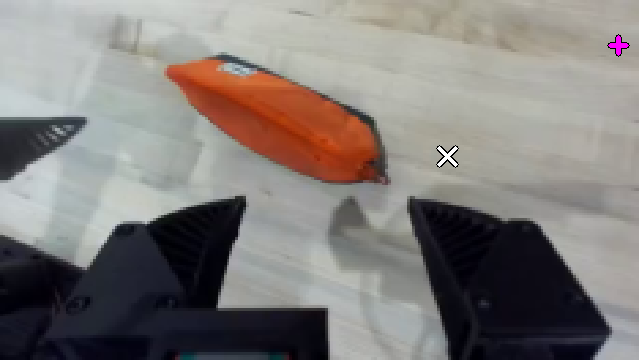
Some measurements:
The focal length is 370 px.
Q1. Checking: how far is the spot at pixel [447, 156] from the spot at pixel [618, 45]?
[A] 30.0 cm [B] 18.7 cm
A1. [B] 18.7 cm

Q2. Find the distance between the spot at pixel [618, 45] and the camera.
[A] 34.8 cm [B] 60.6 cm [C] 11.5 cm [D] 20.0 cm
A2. [A] 34.8 cm

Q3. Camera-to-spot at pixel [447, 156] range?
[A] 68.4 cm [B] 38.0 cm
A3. [B] 38.0 cm

